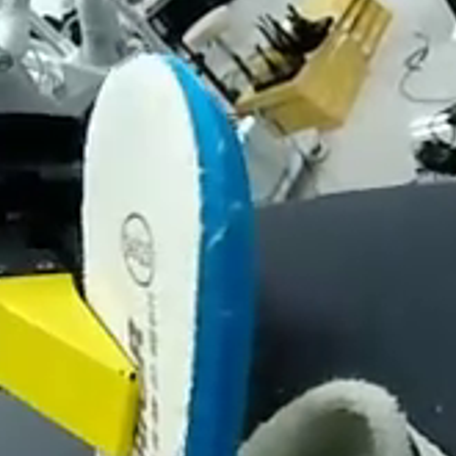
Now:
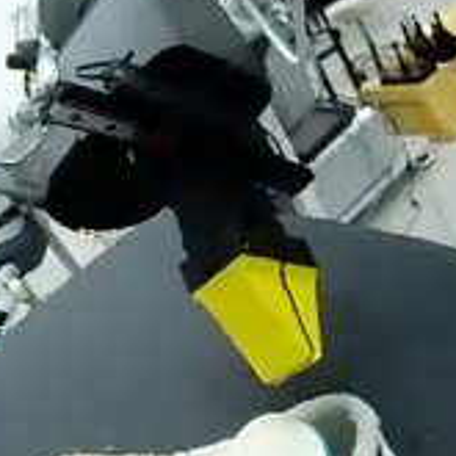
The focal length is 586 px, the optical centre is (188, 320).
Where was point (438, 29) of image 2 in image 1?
[296, 20]
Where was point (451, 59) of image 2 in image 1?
[317, 46]
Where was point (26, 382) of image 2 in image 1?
out of view
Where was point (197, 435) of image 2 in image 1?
out of view
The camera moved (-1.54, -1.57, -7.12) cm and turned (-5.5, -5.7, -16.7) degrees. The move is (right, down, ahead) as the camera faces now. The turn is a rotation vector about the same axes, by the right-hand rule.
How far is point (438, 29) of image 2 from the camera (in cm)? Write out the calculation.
Match in image 1: (296, 20)
Lens distortion: too large to triangulate
Estimated depth: about 193.4 cm
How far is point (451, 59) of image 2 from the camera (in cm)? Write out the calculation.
Match in image 1: (317, 46)
Lens distortion: too large to triangulate
Estimated depth: about 197.4 cm
